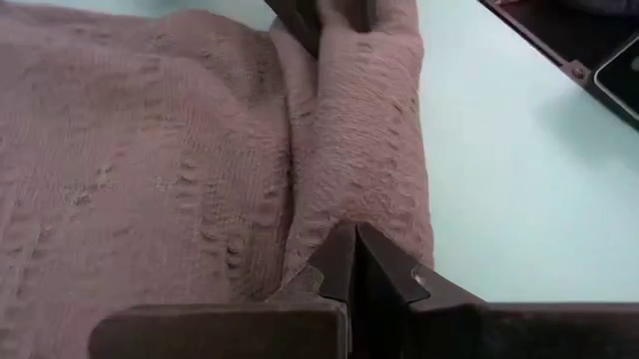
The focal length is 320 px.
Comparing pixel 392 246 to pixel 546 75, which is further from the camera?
pixel 546 75

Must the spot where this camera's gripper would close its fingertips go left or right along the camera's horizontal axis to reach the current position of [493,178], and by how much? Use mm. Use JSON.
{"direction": "right", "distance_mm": 64}

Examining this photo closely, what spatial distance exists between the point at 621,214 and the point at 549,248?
4.6cm

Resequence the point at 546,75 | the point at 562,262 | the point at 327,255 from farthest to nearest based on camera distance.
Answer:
the point at 546,75 > the point at 562,262 > the point at 327,255

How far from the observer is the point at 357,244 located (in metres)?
0.089

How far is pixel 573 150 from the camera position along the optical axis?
15.6 centimetres

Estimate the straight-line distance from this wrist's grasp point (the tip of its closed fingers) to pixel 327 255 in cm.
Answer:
3.2

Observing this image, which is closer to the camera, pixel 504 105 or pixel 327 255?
pixel 327 255

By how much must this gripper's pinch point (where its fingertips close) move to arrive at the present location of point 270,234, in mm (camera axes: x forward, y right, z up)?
(19, -31, -2)

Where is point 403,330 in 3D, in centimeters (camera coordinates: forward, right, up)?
(5.8, 1.5, -2.7)

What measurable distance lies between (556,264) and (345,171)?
0.311 feet

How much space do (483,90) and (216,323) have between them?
17.0 cm

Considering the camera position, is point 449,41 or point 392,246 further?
point 449,41

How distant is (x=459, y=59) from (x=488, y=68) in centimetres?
1.6

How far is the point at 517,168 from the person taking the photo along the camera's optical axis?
14.5 cm

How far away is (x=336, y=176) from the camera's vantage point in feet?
0.361

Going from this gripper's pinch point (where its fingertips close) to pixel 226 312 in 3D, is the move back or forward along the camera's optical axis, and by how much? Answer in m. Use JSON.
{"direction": "back", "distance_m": 0.074}

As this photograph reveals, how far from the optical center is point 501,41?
0.601 feet

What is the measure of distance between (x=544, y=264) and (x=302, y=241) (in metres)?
0.098

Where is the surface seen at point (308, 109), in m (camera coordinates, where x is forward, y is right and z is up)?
(0.141, -0.006, 0.032)

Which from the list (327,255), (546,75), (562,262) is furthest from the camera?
(546,75)

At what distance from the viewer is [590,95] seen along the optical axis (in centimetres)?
17.9

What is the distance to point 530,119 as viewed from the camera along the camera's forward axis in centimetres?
16.0

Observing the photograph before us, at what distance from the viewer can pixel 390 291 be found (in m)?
0.065

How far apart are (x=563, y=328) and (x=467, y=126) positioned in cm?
12.9

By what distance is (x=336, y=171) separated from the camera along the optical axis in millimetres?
111

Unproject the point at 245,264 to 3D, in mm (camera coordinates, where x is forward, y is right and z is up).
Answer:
(122, -29, -31)
